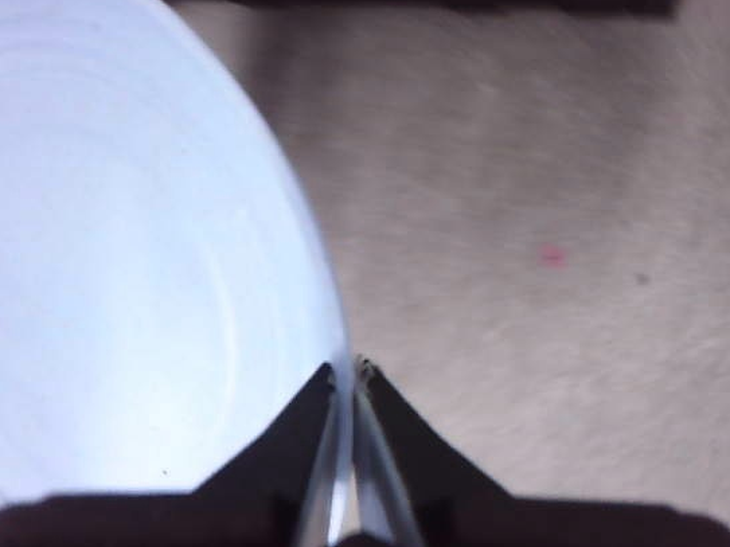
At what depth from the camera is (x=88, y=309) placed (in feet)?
0.58

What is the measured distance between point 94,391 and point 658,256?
22.3 centimetres

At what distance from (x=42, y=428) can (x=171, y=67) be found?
0.385ft

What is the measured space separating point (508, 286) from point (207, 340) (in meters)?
0.16

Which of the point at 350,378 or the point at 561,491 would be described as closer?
the point at 350,378

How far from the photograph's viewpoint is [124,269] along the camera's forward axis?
0.17m

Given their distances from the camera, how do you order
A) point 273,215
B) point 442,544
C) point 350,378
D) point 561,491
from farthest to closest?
point 561,491
point 273,215
point 350,378
point 442,544

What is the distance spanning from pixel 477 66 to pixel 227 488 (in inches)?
9.55

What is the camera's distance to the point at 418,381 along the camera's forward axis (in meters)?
0.30

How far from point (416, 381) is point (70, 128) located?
19.3 centimetres

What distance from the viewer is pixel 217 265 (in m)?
0.17

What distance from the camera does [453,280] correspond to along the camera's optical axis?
0.29 meters

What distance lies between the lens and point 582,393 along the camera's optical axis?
27.3cm

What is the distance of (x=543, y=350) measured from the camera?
0.909 ft

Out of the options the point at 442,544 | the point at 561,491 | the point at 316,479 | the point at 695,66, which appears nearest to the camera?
the point at 442,544

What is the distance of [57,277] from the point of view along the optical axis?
17.9 centimetres

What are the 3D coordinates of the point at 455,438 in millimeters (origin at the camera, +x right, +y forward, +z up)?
(43, 294, -79)

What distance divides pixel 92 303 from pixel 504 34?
0.679 ft

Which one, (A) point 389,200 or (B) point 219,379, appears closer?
(B) point 219,379

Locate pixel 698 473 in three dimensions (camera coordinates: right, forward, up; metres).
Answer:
(0.139, 0.259, -0.084)

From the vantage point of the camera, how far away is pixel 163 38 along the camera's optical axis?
159 mm

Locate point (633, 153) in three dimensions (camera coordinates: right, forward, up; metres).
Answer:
(0.114, 0.259, 0.051)

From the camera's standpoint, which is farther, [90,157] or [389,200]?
[389,200]
